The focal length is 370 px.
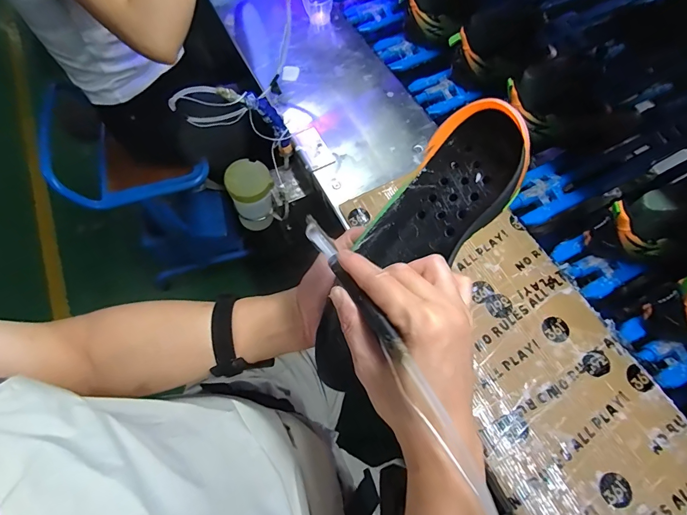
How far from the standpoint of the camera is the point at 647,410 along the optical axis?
456mm

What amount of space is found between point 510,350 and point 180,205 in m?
1.09

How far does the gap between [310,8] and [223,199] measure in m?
0.69

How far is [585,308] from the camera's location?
0.51 m

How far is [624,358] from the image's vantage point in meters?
0.48

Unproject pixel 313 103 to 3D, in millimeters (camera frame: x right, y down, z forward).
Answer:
(-58, -296, 717)

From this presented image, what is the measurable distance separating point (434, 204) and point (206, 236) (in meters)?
1.07

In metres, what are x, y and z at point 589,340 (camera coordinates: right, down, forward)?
(0.326, 0.110, 0.493)

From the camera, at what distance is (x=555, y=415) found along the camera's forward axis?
458mm

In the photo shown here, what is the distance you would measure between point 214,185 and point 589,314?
1.13 m

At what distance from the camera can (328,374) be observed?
31.4 centimetres

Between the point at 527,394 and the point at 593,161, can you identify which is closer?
the point at 527,394

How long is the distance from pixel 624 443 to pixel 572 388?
0.255 ft

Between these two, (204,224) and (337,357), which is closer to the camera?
(337,357)

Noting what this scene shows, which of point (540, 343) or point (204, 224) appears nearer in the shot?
point (540, 343)

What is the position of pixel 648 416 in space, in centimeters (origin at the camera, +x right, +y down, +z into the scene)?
(37.2, 19.4, 45.4)

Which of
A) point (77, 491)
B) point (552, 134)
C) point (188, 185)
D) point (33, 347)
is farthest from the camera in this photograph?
point (188, 185)

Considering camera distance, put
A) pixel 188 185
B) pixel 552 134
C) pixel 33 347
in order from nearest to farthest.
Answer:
pixel 33 347 → pixel 552 134 → pixel 188 185

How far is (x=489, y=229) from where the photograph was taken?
569 millimetres

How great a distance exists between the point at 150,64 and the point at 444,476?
0.90 m

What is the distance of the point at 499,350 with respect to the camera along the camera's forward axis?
49.2 cm

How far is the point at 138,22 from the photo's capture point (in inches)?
21.26

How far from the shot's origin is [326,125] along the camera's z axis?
687mm
